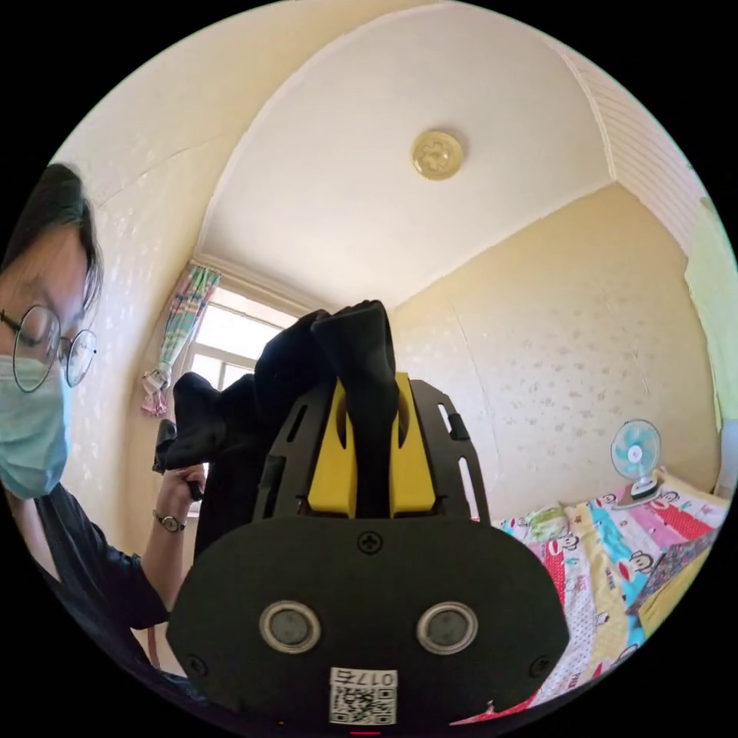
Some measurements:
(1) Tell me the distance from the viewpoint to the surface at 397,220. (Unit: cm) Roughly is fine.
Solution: It's roughly 142 cm from the lens.
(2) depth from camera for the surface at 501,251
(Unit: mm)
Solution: Looks like 1621 mm.
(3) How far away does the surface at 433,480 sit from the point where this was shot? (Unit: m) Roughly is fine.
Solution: 0.07 m.
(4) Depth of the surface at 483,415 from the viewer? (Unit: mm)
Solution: The camera is 1805 mm from the surface at 483,415.
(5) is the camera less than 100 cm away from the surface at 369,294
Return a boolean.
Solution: false
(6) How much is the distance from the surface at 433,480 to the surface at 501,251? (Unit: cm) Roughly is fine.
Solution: The distance is about 233 cm.
